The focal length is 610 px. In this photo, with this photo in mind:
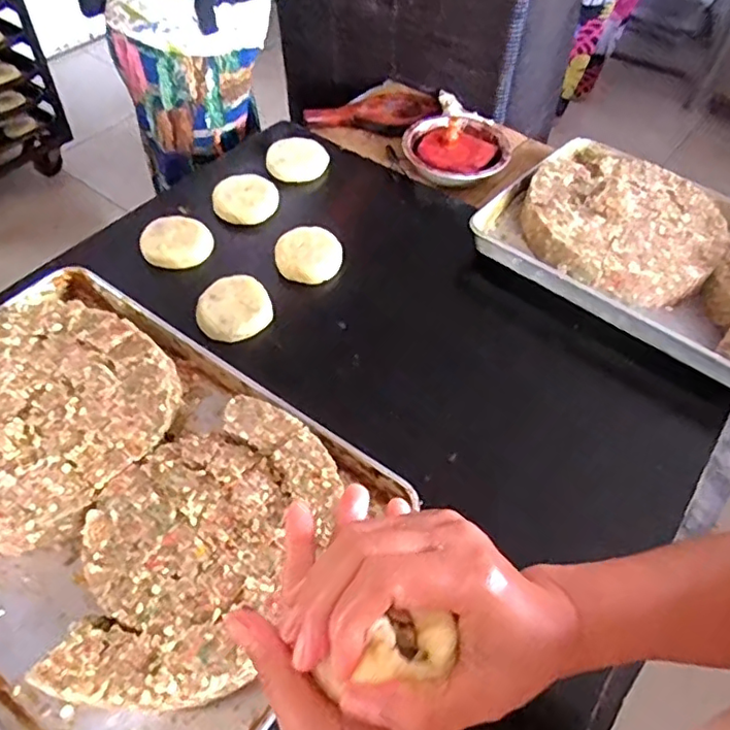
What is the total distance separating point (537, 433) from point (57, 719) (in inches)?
26.44

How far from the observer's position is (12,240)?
6.839 feet

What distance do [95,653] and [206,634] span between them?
0.098 metres

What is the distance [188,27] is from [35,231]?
138.2cm

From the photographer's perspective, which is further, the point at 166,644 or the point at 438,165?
the point at 438,165

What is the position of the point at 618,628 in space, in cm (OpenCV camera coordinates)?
(12.4, 12.9, 29.6)

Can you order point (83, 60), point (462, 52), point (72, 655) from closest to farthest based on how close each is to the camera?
point (72, 655), point (462, 52), point (83, 60)

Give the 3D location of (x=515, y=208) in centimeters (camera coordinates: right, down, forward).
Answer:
(24.6, -25.7, 99.7)

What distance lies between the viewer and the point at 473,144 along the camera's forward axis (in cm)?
108.8

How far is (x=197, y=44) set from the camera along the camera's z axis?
1.059m

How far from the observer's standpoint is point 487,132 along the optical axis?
1.114 meters

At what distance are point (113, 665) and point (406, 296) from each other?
62.5 cm

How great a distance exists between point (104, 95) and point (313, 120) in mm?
1344

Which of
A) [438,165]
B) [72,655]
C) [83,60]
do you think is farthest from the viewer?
[83,60]

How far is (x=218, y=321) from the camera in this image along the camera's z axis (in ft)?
2.725

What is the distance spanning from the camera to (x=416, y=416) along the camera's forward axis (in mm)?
771

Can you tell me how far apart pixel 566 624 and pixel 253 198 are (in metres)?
0.848

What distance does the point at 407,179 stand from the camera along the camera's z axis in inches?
42.54

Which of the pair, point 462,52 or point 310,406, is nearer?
point 310,406

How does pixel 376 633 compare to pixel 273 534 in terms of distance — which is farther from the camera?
pixel 273 534

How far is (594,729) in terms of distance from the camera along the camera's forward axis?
1.888 feet

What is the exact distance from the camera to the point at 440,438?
0.761 metres

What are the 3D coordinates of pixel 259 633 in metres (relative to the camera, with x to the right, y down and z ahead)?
(-0.046, 0.118, 0.266)
